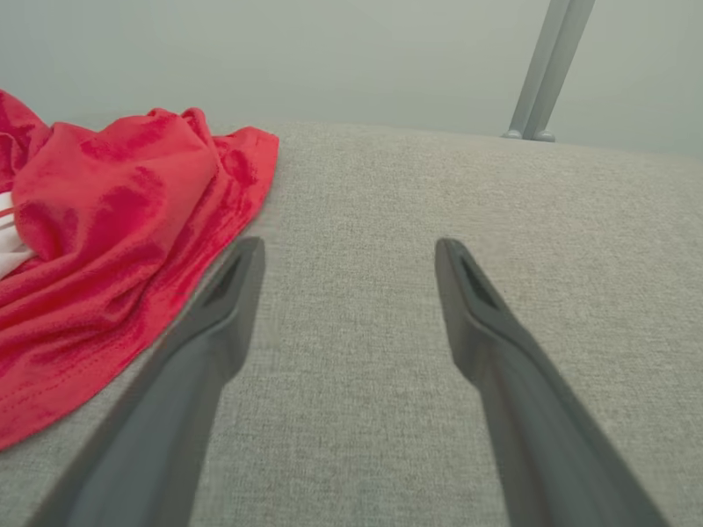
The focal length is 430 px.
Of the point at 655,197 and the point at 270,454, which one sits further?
the point at 655,197

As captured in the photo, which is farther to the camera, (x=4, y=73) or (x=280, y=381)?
(x=4, y=73)

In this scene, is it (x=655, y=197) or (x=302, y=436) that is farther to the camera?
(x=655, y=197)

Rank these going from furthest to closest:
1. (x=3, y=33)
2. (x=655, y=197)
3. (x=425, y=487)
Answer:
(x=3, y=33) → (x=655, y=197) → (x=425, y=487)

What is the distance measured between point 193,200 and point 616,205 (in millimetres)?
278

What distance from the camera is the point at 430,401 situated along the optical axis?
0.180 m

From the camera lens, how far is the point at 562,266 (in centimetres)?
24.6

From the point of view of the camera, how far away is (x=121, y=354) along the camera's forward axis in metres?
0.177

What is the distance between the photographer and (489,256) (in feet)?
0.810

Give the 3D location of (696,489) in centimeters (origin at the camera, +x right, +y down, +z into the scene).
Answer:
(13.0, 8.5, 16.6)

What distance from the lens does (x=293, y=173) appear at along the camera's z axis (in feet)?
0.957

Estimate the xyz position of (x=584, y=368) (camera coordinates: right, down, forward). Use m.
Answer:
(0.105, 0.047, 0.199)

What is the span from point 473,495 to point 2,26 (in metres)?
0.769

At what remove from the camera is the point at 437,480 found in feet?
0.526

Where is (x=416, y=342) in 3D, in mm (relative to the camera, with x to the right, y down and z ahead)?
(29, 36, 199)

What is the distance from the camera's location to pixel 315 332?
19.7cm

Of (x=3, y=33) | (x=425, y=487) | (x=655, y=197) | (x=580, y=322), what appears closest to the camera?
(x=425, y=487)

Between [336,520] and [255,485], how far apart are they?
0.030m

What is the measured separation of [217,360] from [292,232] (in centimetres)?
16.8

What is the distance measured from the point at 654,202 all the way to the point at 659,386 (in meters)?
0.173

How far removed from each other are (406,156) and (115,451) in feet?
0.968

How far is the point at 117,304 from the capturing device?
180 mm

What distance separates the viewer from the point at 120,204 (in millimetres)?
183
